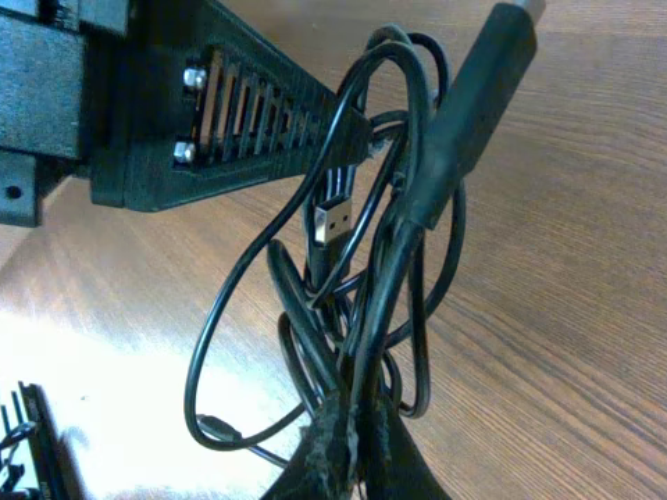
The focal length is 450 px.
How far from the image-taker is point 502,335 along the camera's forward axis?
28.0cm

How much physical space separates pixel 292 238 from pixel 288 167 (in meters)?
0.28

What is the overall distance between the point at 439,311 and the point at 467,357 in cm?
3.9

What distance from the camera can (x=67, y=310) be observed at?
2.043 ft

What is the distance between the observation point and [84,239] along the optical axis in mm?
693

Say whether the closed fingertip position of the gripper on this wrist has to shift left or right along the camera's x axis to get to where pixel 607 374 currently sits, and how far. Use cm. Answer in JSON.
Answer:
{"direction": "right", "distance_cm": 14.5}

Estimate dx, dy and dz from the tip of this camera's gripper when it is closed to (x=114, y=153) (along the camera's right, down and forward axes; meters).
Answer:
(-0.065, -0.061, 0.030)

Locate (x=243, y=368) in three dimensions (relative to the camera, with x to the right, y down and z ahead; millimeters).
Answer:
(-76, 102, 394)

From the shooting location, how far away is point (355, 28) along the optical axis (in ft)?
1.77

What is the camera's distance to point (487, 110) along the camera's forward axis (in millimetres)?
88

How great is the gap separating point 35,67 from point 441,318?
268 mm

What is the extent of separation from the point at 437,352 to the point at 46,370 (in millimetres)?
515

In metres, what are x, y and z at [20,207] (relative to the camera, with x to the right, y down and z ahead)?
(-0.068, -0.009, 0.102)

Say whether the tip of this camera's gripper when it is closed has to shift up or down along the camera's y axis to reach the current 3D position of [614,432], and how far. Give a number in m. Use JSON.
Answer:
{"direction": "down", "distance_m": 0.061}

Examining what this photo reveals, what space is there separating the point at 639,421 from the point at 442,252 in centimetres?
16.1

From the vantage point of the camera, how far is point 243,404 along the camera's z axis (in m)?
0.38

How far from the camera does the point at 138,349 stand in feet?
1.62

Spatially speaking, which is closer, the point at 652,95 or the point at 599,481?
the point at 599,481

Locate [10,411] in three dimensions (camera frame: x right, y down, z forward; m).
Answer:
(-0.376, 0.189, 0.550)

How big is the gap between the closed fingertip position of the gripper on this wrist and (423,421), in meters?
0.21

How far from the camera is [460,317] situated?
0.30 metres

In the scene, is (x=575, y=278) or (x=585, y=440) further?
(x=575, y=278)

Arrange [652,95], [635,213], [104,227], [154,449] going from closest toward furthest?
[635,213] → [652,95] → [154,449] → [104,227]

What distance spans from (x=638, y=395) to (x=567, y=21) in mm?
304

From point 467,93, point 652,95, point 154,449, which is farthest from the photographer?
point 154,449

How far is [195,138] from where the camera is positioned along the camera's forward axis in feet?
0.44
